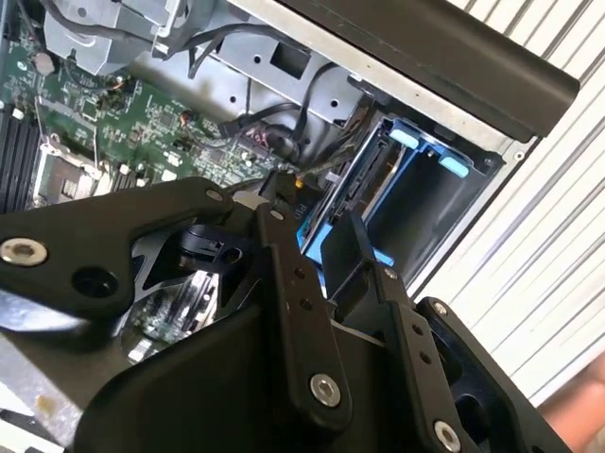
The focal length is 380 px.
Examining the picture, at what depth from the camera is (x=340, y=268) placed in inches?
5.18

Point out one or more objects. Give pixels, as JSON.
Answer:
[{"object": "wire", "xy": [276, 149]}]

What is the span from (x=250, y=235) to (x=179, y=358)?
4.9 cm

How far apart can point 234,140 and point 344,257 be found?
254 mm

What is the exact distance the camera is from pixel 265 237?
10.2 centimetres

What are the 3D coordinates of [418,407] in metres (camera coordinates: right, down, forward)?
(0.022, 0.034, 0.069)

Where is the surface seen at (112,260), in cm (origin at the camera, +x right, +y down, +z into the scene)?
(-3.5, 0.7, 6.9)

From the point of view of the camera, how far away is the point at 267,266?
91 millimetres

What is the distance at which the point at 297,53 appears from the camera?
253mm

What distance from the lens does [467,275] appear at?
39.9 cm

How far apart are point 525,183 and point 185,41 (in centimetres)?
32.2

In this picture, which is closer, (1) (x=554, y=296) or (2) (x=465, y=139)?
(2) (x=465, y=139)

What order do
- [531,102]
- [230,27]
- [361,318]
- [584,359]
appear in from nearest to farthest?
1. [361,318]
2. [531,102]
3. [230,27]
4. [584,359]

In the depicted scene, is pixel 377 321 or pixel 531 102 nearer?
pixel 377 321

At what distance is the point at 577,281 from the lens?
15.22 inches

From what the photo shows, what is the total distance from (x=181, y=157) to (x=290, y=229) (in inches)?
11.51

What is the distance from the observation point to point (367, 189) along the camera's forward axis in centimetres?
22.7

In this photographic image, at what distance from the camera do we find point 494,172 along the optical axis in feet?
0.664
